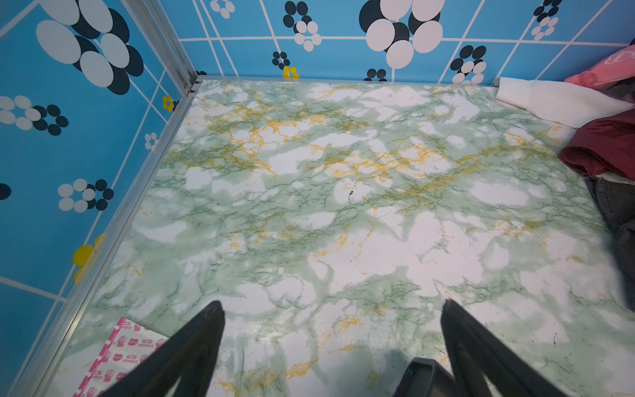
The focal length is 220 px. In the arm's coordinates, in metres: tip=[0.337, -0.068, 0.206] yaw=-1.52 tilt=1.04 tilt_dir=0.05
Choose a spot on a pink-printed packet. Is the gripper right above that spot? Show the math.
Pink-printed packet: pixel (133, 342)
Where the gripper would land: (325, 330)
Offset right in the image ≈ -0.216 m
Offset up in the image ≈ -0.009 m
Image right, in the arm's axes = (cos(yaw), sin(yaw)) = (cos(-1.52), sin(-1.52)) = (0.051, -0.999)
Image up, in the arm's axes = (-sin(yaw), cos(yaw)) = (0.999, 0.051)
Move = offset right × image right + offset up × image up = -0.216 × (0.051, -0.999) + (-0.009) × (0.999, 0.051) = (-0.020, 0.215) m
Goal = tip + move = (0.337, -0.068) + (-0.020, 0.215) = (0.317, 0.147) m
Distance to move = √((-0.020)² + 0.215²) = 0.216 m
Lined up (within 0.02 m)? 0.216 ≥ 0.02, so no
